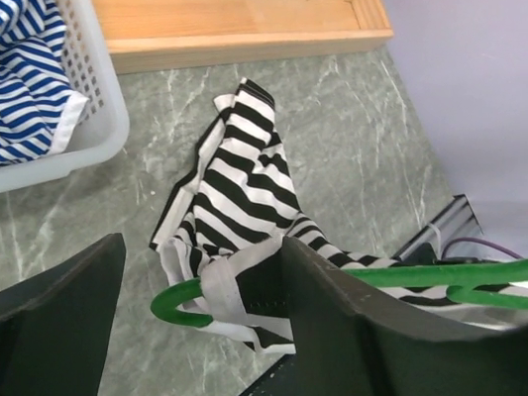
Tell me the sideways offset of the striped cloth at (26, 106) relative to the end effector.
[a] left 137 mm [b] right 137 mm
[a] left 137 mm
Need to know: does aligning with the wooden tray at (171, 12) require a leftward move of the jaws?
[a] Yes [b] No
[a] Yes
Estimate the distance from the fingertips to the basket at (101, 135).
[a] 327 mm [b] 490 mm [c] 146 mm [d] 219 mm
[d] 219 mm
Would a 60 mm advance of the TCP along its approach vector fall short of the striped cloth at (26, 106)?
[a] Yes [b] No
[a] Yes
